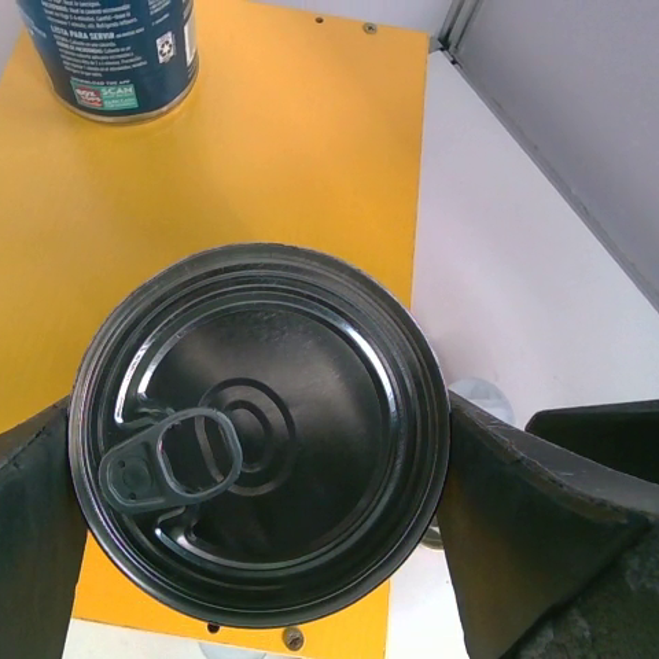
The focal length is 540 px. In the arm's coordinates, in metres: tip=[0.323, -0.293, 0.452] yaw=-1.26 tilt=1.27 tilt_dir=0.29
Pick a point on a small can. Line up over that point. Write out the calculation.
Small can: at (120, 58)
Where the gripper would land: (263, 397)
Error right in the picture ≈ -0.064 m
Error up in the picture ≈ 0.173 m
Picture right, in the arm's axes = (cos(yaw), sin(yaw)) = (cos(-1.26), sin(-1.26)) = (0.306, -0.952)
Picture up, in the arm's axes = (-sin(yaw), cos(yaw)) = (0.952, 0.306)
Move = error right · picture right + error up · picture up = -0.064 · (0.306, -0.952) + 0.173 · (0.952, 0.306) = (0.145, 0.114) m
New position = tip + move = (0.323, -0.293) + (0.145, 0.114) = (0.468, -0.179) m
Length of the move = √(0.145² + 0.114²) = 0.184 m
Lined up to begin with (within 0.02 m)? 0.184 ≥ 0.02, so no
